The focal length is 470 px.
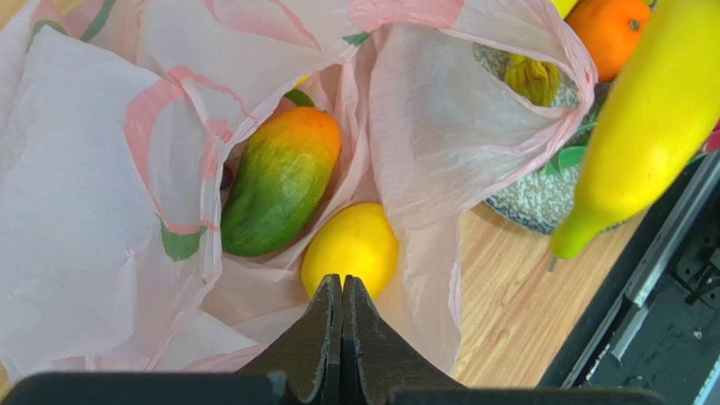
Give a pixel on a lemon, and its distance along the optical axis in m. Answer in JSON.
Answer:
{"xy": [349, 248], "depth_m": 0.329}

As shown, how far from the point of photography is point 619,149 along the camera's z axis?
0.196 meters

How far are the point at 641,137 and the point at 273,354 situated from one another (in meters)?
0.175

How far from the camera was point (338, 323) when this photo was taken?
103mm

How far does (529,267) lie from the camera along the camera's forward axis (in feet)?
1.417

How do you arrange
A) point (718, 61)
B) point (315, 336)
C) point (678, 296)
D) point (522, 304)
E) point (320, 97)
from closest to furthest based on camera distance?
point (315, 336) < point (718, 61) < point (320, 97) < point (522, 304) < point (678, 296)

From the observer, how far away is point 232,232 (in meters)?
0.329

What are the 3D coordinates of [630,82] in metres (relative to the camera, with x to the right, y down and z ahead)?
(0.111, -0.049, 0.200)

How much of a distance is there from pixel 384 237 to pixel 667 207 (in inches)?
13.23

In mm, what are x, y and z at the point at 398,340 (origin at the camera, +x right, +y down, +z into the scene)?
(8, 28, 93)

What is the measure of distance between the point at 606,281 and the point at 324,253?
11.70 inches

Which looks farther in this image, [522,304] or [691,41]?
[522,304]

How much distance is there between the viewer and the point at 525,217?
41.4cm

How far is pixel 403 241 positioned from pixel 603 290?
24.0 cm

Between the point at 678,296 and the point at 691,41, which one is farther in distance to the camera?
the point at 678,296

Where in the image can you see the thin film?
[69,205]

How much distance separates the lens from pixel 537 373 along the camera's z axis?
0.423m

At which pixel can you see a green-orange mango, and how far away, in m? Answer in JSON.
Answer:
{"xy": [280, 180], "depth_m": 0.327}

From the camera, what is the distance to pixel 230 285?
33.9 centimetres

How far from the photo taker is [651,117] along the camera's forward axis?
19.1 centimetres
